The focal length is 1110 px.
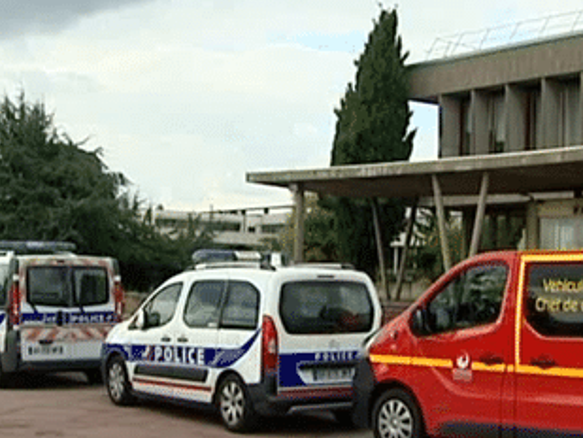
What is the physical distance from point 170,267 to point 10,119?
8.12 metres

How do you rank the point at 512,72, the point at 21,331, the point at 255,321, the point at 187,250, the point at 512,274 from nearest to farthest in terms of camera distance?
the point at 512,274 < the point at 255,321 < the point at 21,331 < the point at 512,72 < the point at 187,250

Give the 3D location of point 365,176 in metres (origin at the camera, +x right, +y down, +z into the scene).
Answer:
(1.60, -0.92, 24.13)

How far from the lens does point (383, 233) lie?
119 feet

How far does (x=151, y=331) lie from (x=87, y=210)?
25.7 m

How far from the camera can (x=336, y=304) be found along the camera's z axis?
11.9 m

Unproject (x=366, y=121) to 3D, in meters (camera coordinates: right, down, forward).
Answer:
(2.43, -3.12, 35.83)

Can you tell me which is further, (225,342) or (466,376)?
(225,342)

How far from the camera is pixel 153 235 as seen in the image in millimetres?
42645

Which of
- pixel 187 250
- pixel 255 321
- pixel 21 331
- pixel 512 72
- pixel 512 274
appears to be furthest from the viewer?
pixel 187 250

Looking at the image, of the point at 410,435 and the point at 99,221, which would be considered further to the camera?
the point at 99,221

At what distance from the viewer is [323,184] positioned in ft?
84.9

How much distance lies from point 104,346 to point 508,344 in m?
6.61

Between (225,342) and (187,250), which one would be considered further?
(187,250)

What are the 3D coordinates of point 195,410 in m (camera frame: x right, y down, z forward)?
(-1.20, 2.38, 13.68)

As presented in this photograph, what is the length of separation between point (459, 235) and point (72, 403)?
25.8 metres

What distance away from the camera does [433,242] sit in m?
43.2

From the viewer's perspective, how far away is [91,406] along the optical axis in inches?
554

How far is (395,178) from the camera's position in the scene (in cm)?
2478

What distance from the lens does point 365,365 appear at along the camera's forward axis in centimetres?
1060

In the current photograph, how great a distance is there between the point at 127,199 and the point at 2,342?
2545 centimetres

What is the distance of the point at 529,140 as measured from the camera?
3365 cm

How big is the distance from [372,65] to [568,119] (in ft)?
22.7
